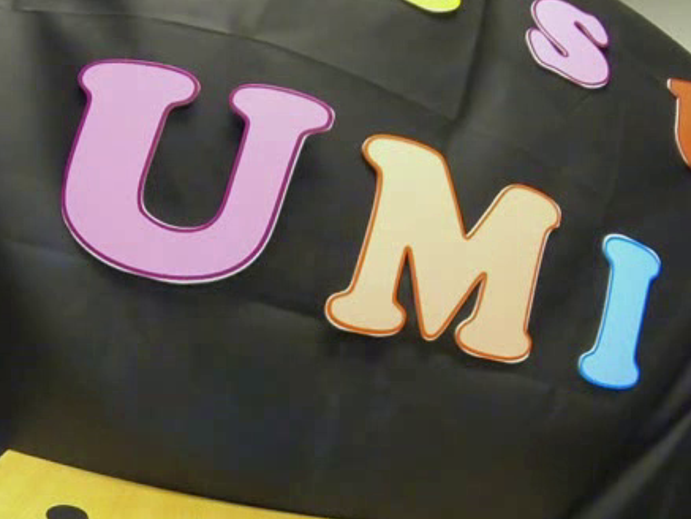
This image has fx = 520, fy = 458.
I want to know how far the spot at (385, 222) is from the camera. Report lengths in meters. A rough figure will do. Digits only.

0.66

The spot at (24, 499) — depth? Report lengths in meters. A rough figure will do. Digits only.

0.45

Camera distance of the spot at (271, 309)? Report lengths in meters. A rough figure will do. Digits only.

0.63

